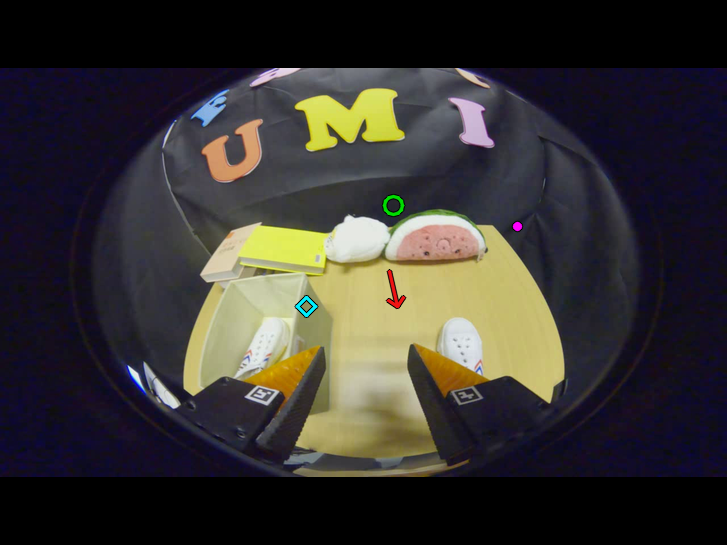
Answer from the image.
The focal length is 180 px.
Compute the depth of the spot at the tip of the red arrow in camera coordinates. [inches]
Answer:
15.6 inches
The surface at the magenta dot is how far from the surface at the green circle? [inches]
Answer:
23.4 inches
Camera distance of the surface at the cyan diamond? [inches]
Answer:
10.8 inches
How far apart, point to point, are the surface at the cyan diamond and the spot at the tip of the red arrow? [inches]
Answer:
8.0 inches
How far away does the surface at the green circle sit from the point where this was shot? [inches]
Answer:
22.4 inches
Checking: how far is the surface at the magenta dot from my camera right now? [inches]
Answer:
23.2 inches
